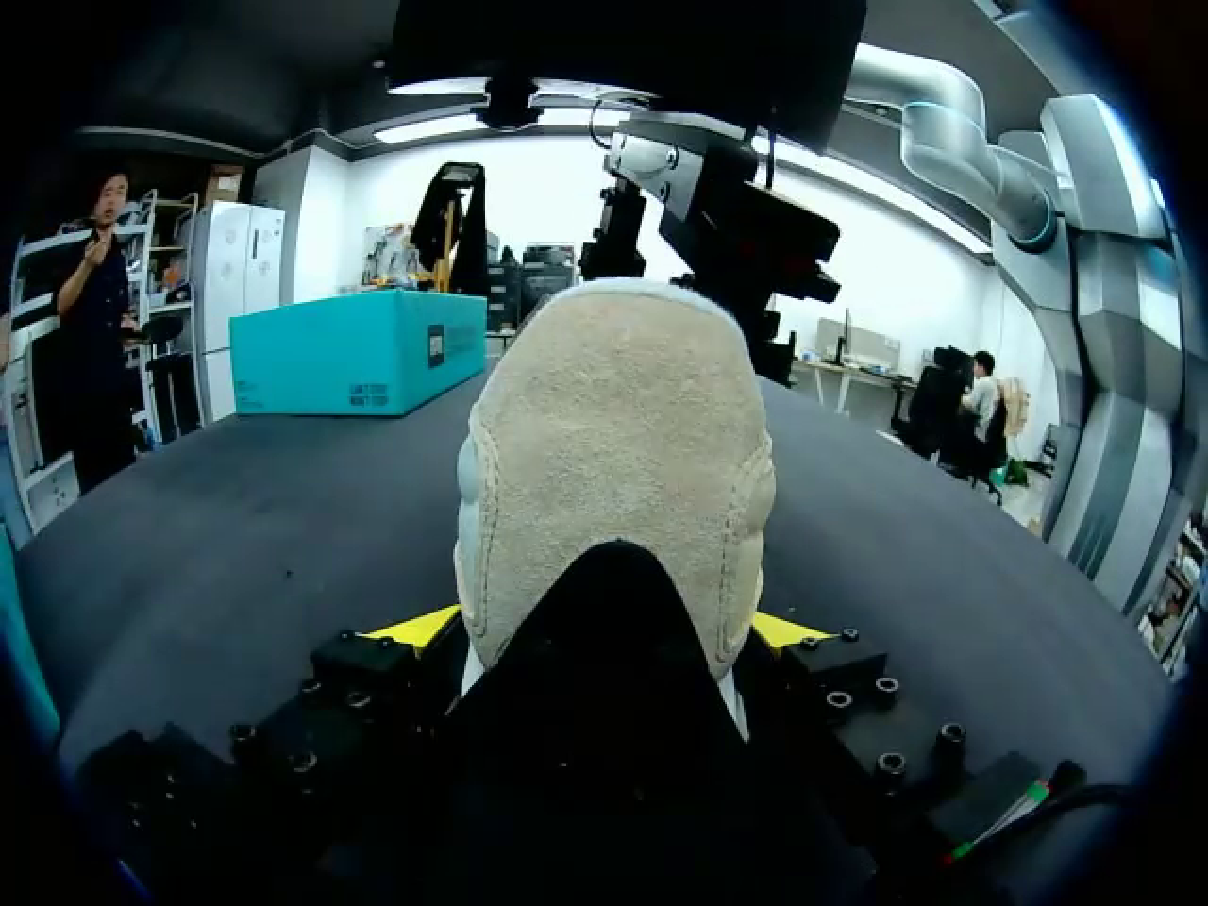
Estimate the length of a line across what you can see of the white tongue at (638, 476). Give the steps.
True size ≈ 6.6 cm
Edges: (457, 469), (772, 482)
Apparent size = √((772 - 457)² + (482 - 469)²) = 315 px
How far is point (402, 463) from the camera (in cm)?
28.2
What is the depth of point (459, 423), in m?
0.391
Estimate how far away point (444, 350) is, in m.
0.502
